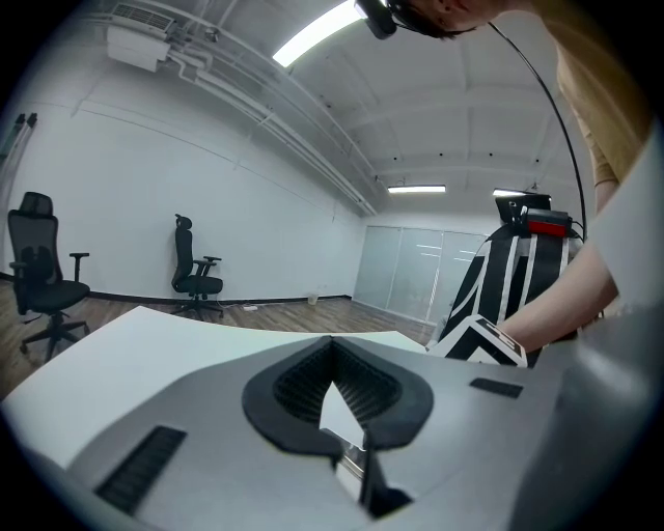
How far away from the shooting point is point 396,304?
3928 millimetres

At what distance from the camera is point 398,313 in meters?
3.862

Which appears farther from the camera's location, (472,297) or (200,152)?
(200,152)

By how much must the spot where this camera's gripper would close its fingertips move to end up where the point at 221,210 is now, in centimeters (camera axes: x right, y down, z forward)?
(-152.2, -80.5, 174.1)

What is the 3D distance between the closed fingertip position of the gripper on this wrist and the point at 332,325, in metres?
2.643

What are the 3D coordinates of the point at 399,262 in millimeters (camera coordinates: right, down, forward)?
(1854, -31, 3994)

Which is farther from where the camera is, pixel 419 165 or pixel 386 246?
pixel 386 246

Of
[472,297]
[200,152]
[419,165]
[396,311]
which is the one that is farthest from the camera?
[396,311]

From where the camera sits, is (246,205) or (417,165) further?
(417,165)

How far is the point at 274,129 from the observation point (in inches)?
68.41

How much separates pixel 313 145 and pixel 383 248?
3.108 meters

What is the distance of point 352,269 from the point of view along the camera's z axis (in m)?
4.742

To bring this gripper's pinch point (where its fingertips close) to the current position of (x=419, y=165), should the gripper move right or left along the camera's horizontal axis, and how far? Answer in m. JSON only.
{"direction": "right", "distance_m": 1.942}

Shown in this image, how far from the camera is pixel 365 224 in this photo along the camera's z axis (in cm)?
468.5

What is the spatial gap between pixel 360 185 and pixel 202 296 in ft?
13.542

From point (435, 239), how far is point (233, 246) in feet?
14.244

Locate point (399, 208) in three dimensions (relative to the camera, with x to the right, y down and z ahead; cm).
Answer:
(197.2, -157.6, 411.8)

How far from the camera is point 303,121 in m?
2.206

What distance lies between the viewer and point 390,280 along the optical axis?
4.100m

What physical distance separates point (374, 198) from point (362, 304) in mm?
3163

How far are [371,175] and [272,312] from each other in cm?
393.1

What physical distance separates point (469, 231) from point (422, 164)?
197.0 centimetres

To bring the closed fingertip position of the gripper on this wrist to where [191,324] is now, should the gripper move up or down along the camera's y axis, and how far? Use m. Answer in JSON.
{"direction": "down", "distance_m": 0.100}

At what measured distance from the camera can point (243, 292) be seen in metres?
2.346

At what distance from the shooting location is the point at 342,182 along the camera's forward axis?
10.179 ft

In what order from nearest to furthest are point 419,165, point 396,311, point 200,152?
point 200,152
point 419,165
point 396,311

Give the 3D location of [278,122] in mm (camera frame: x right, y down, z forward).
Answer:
(-708, -1921, 1636)
